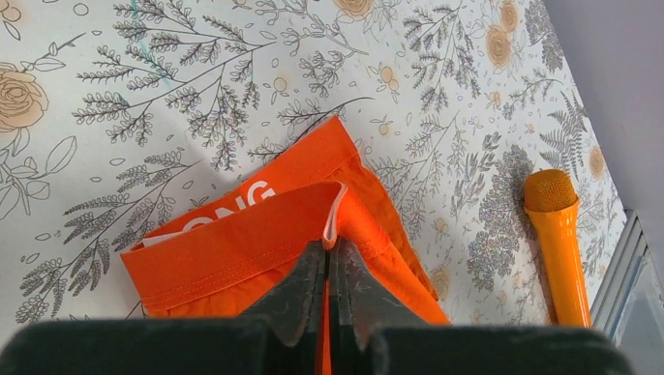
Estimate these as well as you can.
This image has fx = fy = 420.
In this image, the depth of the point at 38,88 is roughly 7.6 in.
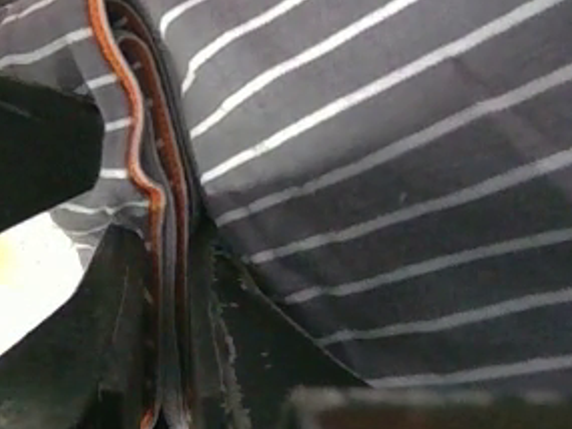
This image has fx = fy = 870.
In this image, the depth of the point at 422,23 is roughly 3.8 in.
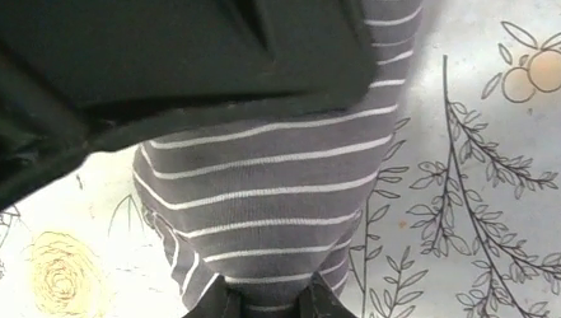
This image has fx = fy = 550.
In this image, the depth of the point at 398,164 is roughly 6.0 in.
